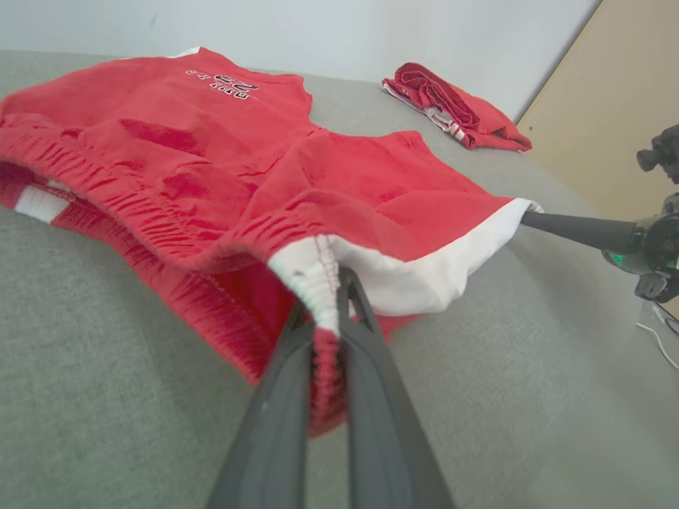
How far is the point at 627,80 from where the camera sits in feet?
3.774

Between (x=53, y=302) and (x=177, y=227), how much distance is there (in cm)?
6.2

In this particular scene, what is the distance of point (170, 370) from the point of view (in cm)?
13.8

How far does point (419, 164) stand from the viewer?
0.341 meters

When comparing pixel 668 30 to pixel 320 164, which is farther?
pixel 668 30

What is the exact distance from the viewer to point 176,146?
0.209 m

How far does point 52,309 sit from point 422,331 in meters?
0.190

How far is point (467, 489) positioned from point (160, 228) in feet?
0.605

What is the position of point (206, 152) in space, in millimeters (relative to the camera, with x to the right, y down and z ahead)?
(-87, -68, 224)

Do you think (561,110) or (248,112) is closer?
(248,112)

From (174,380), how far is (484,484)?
155 millimetres

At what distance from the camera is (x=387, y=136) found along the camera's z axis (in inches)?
13.95

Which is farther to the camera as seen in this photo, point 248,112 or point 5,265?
point 248,112

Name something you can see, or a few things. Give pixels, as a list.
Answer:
- elastic band (314, 271)

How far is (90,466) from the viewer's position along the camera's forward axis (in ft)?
0.355

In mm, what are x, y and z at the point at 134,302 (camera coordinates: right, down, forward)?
(-93, 22, 149)

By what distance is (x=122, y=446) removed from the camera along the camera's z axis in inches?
4.55

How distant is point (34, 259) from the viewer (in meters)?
0.142
